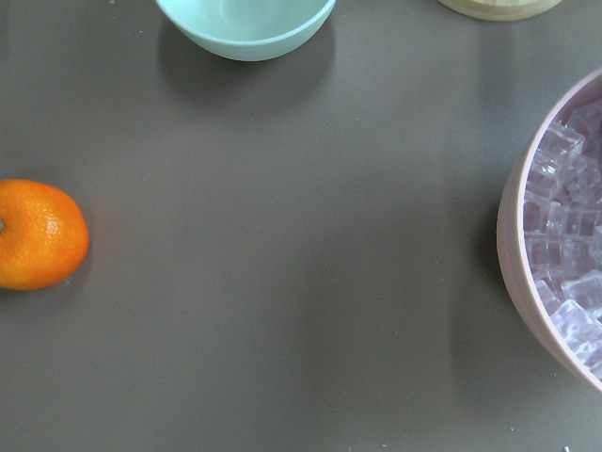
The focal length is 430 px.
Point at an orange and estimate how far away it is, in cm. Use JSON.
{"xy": [39, 234], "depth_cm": 26.4}
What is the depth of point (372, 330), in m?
0.303
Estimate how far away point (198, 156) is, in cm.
32.4
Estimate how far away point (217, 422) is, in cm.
29.5
